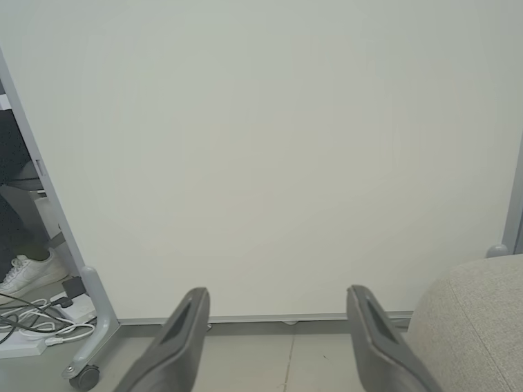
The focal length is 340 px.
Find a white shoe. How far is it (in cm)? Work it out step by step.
Pixel: (32, 275)
Opposite edges: (14, 260), (28, 291)
Size in the image = √((28 − 14)² + (291 − 260)²) = 34 px
Actual size ≈ 12.4 cm
Depth = focal length × actual size / size in the image = 340 × 12.4 / 34 = 124.0 cm
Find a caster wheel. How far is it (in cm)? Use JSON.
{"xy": [84, 381], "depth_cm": 73.4}
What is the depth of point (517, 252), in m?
0.66
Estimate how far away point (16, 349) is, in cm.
88.7
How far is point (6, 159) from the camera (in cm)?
112.0
